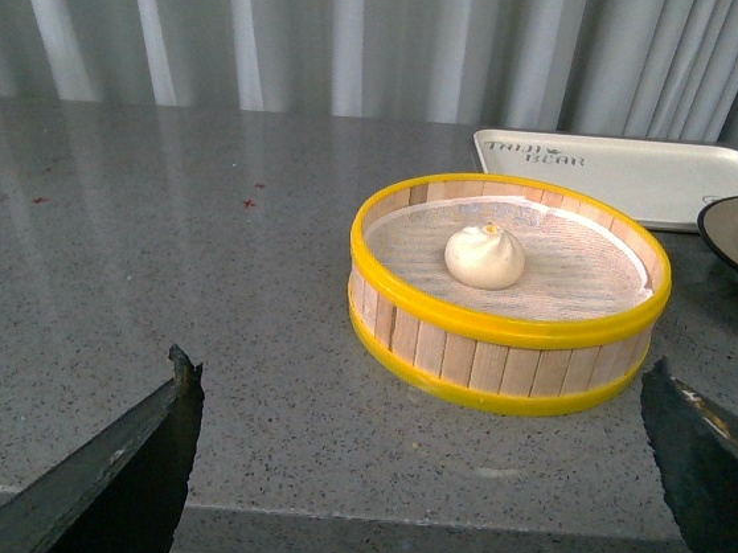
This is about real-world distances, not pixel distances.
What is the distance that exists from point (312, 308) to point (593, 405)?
0.659 ft

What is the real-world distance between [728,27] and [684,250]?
415mm

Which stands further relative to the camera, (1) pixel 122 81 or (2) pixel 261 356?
(1) pixel 122 81

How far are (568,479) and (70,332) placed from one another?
327mm

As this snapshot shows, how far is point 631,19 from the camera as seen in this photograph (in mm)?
702

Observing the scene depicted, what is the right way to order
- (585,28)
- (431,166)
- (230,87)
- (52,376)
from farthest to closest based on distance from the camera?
1. (230,87)
2. (585,28)
3. (431,166)
4. (52,376)

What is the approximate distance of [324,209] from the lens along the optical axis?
1.765ft

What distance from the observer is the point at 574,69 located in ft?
2.54

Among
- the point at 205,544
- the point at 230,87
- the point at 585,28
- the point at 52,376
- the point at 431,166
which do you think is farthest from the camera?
the point at 230,87

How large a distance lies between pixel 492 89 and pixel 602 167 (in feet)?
0.70

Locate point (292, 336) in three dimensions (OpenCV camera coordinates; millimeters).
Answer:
(-53, 42, 366)

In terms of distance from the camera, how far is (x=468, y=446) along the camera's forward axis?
0.29 m

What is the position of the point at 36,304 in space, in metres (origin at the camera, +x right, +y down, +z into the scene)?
(-0.244, 0.021, 0.384)

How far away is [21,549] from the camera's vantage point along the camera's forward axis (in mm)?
58

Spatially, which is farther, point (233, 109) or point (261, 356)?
point (233, 109)

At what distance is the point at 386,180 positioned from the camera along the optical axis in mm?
613

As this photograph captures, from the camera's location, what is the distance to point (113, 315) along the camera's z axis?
1.238 feet

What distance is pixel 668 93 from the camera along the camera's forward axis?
750 mm

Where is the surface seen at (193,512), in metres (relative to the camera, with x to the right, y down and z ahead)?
(-0.086, 0.116, 0.257)

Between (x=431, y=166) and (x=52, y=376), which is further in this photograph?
(x=431, y=166)

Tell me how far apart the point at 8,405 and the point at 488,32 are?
2.360 feet

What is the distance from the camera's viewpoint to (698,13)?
2.261 feet

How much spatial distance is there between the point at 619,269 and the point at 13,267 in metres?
0.47
